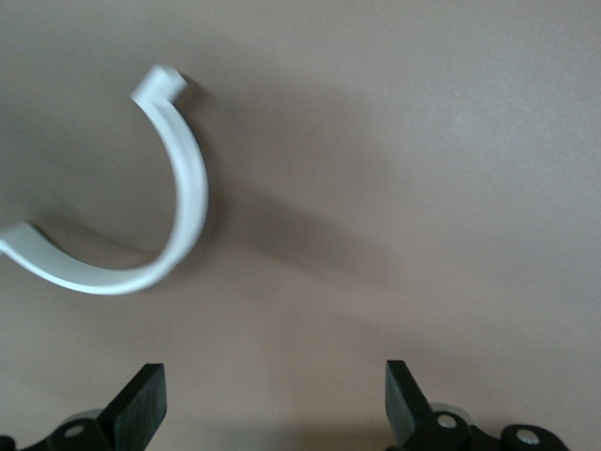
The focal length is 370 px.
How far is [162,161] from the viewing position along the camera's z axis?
0.249 meters

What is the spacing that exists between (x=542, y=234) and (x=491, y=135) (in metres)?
0.072

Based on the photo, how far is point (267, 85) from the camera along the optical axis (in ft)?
0.739

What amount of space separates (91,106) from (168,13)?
7.9 centimetres

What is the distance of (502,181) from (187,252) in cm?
21.3

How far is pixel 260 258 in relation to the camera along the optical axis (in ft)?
0.858

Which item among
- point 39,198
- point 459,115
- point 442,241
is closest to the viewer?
point 459,115

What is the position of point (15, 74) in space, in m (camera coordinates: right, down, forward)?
(-0.186, -0.099, 0.244)

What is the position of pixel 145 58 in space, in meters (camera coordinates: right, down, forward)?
(-0.096, -0.103, 0.230)

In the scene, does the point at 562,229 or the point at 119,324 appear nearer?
the point at 562,229

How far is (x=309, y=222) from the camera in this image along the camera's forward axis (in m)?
0.249

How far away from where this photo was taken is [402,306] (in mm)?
259

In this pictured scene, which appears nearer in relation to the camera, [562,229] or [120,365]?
[562,229]

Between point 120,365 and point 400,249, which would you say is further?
point 120,365

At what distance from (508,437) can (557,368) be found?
0.210m

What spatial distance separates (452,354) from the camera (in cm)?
26.5

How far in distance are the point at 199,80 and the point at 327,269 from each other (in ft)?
0.484

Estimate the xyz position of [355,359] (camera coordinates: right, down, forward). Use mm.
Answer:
(41, 100, 277)

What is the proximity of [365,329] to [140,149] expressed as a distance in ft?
0.655

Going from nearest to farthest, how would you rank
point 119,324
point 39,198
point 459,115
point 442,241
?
point 459,115 → point 442,241 → point 39,198 → point 119,324

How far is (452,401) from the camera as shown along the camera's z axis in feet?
0.912

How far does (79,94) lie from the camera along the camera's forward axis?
0.795ft

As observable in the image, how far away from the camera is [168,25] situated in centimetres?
22.2
